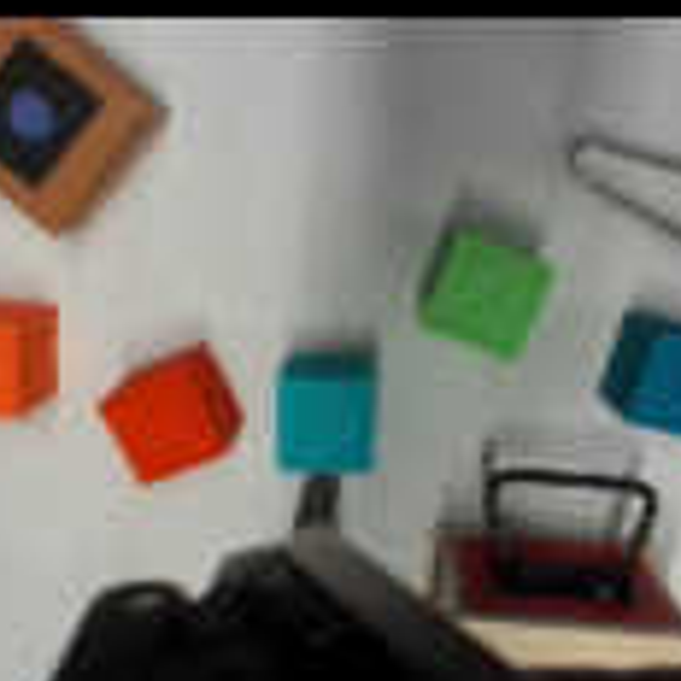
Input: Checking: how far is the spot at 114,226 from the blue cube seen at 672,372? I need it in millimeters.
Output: 327
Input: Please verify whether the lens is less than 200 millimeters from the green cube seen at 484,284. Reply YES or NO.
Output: NO
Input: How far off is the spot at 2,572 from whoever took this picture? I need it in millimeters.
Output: 485
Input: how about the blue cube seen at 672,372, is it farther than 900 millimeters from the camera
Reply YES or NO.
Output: NO
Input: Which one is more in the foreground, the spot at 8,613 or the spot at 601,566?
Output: spot at 601,566
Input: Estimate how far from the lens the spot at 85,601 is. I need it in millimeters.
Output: 486
